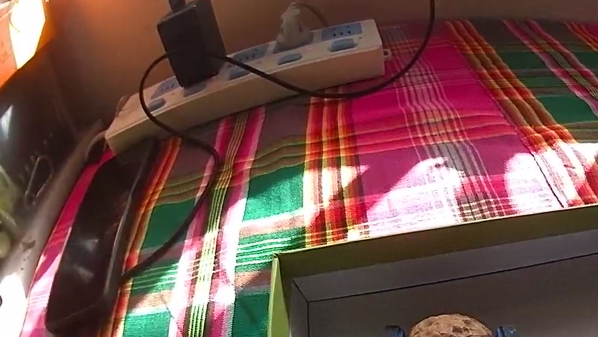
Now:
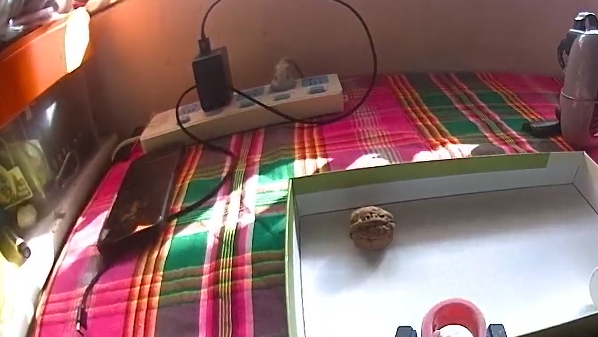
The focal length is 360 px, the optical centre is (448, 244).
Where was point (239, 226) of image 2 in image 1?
[211, 310]
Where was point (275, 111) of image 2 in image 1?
[280, 81]
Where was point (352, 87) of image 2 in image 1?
[397, 37]
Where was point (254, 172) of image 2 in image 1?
[241, 192]
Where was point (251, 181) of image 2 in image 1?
[234, 213]
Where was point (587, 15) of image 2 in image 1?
out of view
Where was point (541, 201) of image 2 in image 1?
out of view
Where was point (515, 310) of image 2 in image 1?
out of view
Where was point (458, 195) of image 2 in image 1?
[590, 255]
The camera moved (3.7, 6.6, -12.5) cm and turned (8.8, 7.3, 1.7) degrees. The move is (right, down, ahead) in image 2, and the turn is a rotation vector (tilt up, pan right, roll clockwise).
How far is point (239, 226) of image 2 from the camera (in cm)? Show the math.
Match in image 1: (211, 310)
Lens distortion: too large to triangulate
Depth ≈ 23.8 cm
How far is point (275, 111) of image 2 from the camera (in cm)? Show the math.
Match in image 1: (280, 81)
Lens distortion: too large to triangulate
Depth ≈ 34.0 cm
